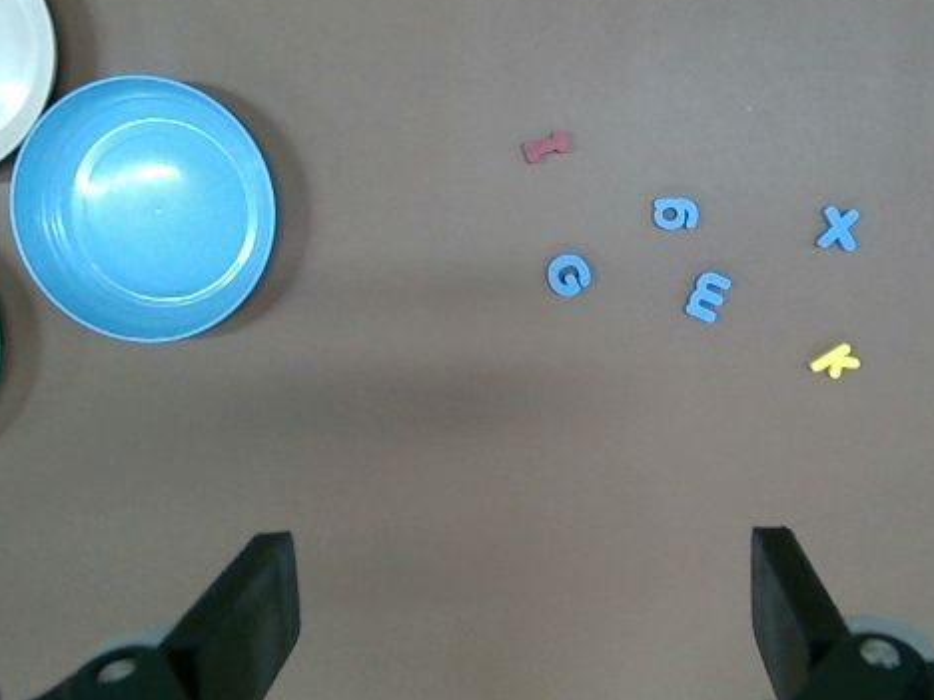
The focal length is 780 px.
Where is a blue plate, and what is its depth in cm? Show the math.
Position in the image: (140, 196)
Edge pixels: (142, 76), (142, 340)
Size in pixels = 340 - 76 = 264 px
Physical size ≈ 19.5 cm
Distance from the camera = focal length × physical size / size in pixels = 780 × 19.5 / 264 = 57.6 cm
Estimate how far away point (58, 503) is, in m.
0.615
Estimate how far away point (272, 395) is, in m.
0.604
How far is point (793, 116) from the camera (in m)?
0.582
